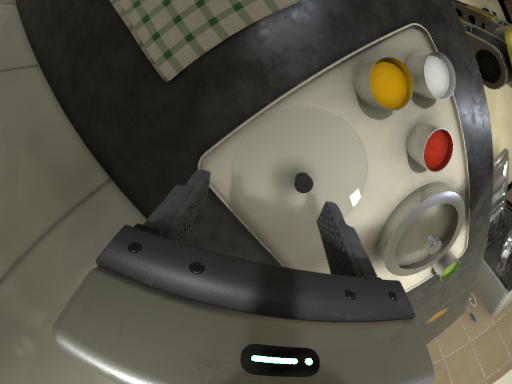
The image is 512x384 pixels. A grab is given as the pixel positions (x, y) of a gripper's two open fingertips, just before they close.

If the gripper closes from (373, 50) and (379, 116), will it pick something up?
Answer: Yes

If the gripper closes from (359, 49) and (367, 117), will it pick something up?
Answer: Yes

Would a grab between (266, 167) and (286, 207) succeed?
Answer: No

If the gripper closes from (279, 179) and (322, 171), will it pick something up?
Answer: Yes

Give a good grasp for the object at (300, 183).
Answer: [[285, 184], [318, 174]]

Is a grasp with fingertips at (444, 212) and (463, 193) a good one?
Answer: Yes

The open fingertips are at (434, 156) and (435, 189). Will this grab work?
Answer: No

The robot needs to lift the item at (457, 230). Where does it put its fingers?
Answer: [[381, 267], [398, 253]]

